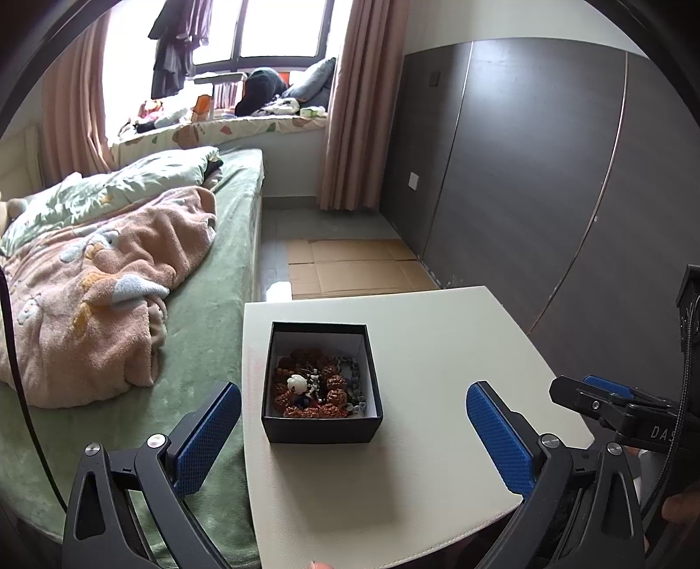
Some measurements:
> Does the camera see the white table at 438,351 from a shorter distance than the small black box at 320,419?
No
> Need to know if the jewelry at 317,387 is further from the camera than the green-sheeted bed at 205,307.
No
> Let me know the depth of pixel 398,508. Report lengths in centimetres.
19.5 centimetres
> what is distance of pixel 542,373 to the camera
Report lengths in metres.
0.330 metres
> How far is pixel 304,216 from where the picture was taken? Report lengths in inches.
65.3 inches
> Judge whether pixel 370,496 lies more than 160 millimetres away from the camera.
Yes
